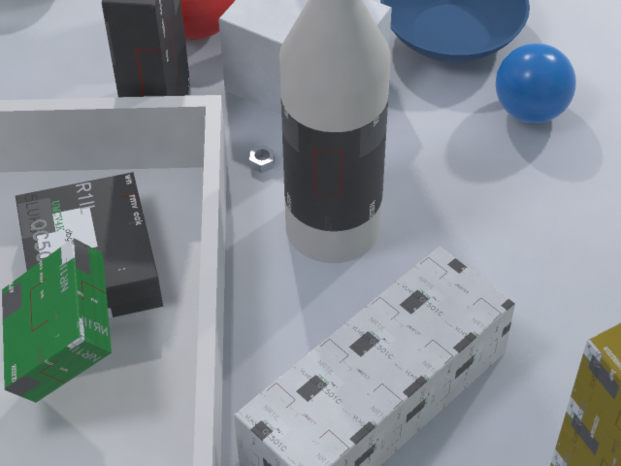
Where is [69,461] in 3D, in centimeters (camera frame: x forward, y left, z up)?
(88.8, 16.7, -15.9)

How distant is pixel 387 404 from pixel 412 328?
63mm

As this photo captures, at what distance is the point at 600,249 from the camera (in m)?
1.003

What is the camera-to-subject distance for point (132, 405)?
36.04 inches

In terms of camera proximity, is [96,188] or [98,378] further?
[96,188]

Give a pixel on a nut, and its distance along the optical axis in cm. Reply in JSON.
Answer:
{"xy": [262, 153], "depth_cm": 106.1}

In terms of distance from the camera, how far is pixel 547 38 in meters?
1.151

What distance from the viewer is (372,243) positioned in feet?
3.284

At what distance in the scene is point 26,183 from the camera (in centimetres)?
104.5

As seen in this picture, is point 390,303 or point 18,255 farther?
point 18,255

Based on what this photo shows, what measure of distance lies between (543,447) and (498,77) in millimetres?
326

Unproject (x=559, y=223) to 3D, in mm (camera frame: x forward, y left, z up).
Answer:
(1019, -198, 7)

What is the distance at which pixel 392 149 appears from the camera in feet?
3.507

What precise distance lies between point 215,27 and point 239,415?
415mm

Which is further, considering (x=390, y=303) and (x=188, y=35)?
(x=188, y=35)

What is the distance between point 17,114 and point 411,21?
14.59 inches

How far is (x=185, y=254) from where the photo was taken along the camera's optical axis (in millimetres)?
999

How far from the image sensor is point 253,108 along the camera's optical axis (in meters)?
1.100
